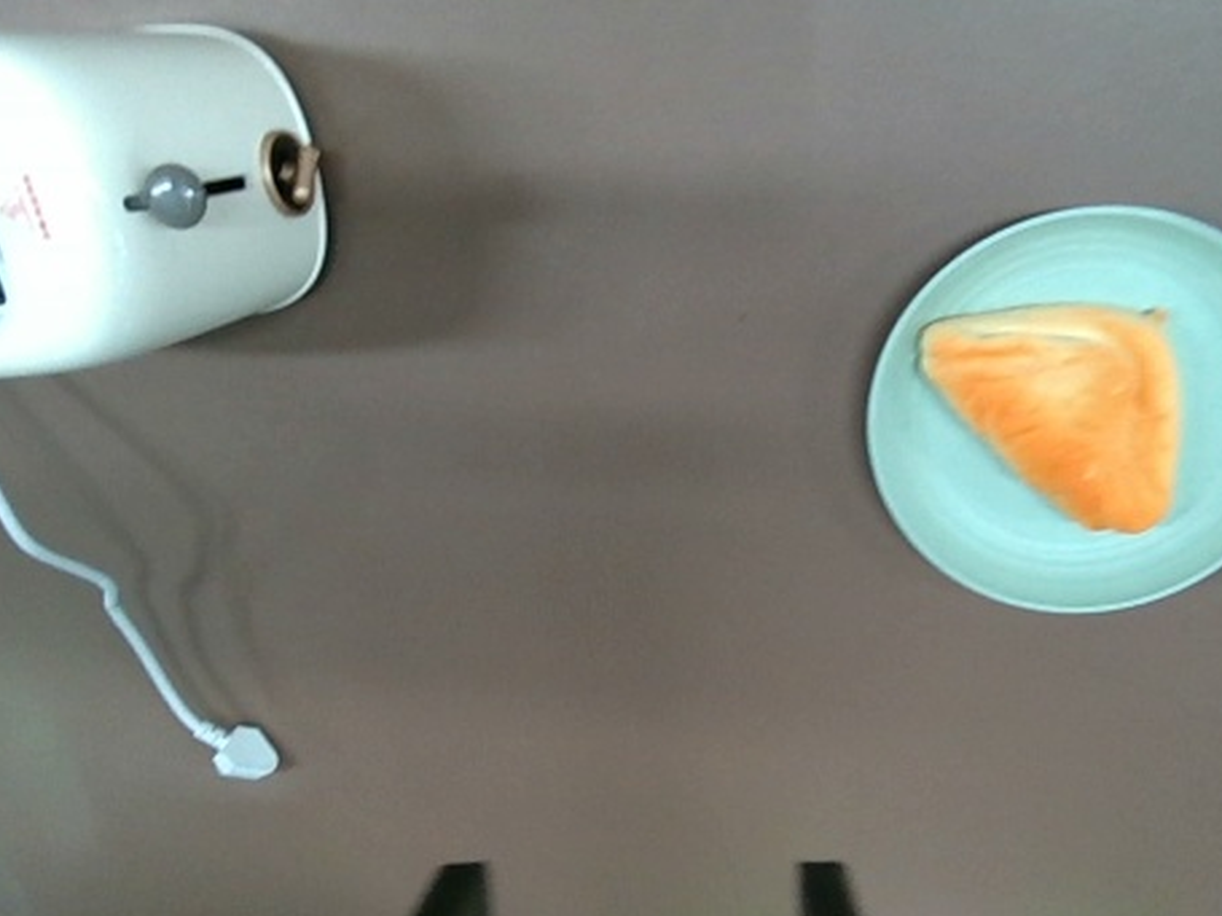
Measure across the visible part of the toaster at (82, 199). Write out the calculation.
Actual span ≈ 12.7 cm
Opposite edges: (77, 36), (89, 366)
Span in pixels = sqrt((89 - 77)^2 + (366 - 36)^2) = 330 px
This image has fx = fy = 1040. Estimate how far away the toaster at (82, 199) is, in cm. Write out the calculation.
Depth = focal length * actual span / span in pixels = 1040 * 12.7 / 330 = 40.0 cm
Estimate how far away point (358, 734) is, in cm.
67.8
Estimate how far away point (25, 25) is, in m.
0.518
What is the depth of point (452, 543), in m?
0.603
